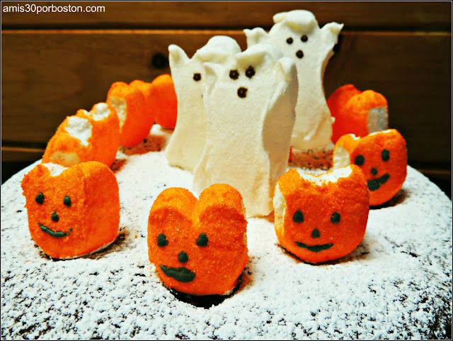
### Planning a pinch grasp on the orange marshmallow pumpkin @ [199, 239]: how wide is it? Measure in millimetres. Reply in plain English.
The orange marshmallow pumpkin @ [199, 239] is approximately 35 millimeters in width.

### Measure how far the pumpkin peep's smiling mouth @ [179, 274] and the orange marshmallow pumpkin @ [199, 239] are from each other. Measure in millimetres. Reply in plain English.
In the real scene, the pumpkin peep's smiling mouth @ [179, 274] and the orange marshmallow pumpkin @ [199, 239] are separated by 14 millimeters, point to point.

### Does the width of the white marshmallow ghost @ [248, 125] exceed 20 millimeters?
Yes

